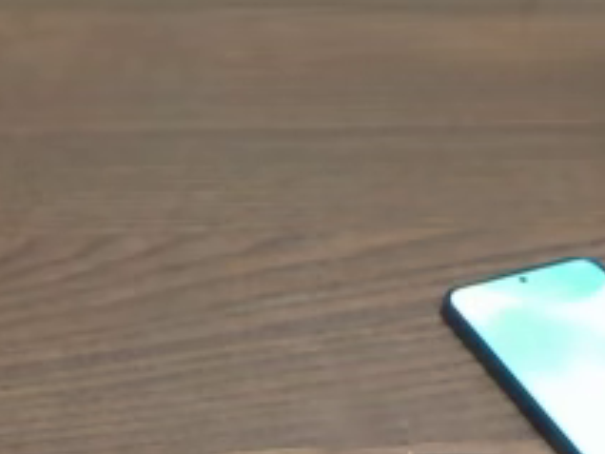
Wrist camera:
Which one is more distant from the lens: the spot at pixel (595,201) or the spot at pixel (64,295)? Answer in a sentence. That's the spot at pixel (595,201).
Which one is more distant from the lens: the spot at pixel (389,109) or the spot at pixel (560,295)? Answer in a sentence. That's the spot at pixel (389,109).
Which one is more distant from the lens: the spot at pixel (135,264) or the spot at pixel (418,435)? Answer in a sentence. That's the spot at pixel (135,264).
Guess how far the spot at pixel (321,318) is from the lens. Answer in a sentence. Its depth is about 37.0 cm.
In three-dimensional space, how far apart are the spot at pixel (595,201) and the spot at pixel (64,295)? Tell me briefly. 25.4 cm or so.
